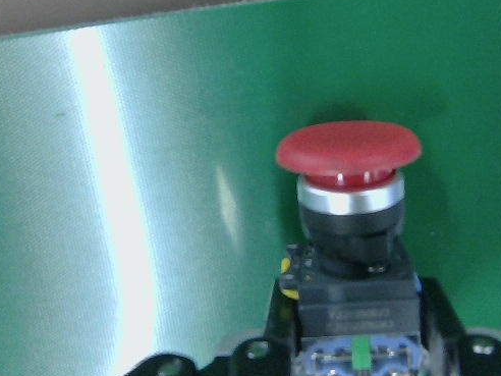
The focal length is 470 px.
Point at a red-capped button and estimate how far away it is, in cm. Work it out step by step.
Position in the image: (337, 155)
Edge pixels: (276, 155), (419, 155)
Size in the image = 419 - 276 = 143 px
Physical size ~ 4.0 cm
Distance from the camera = focal length * physical size / size in the image = 470 * 4.0 / 143 = 13.1 cm
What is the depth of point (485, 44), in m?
0.148
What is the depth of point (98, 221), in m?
0.159
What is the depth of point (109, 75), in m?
0.149
